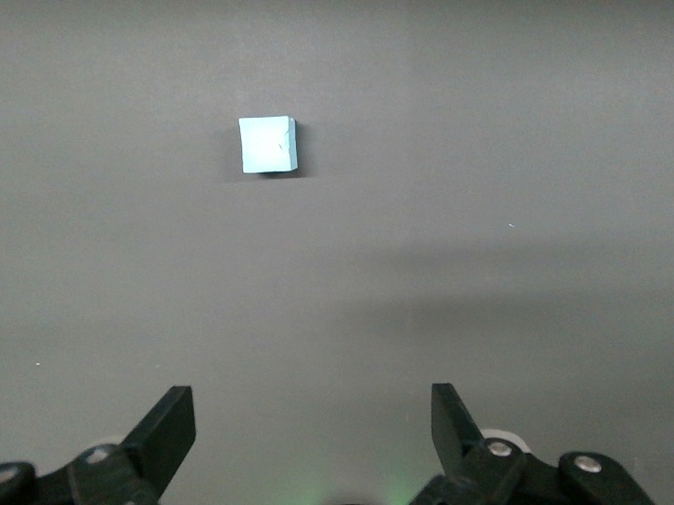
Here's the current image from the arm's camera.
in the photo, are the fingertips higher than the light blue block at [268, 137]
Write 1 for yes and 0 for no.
0
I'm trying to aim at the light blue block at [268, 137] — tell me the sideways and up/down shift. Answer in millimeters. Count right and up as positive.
(-74, 174)
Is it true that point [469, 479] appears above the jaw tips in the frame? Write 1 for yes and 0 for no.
0
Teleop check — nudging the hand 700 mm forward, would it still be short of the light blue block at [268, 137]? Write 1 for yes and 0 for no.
0
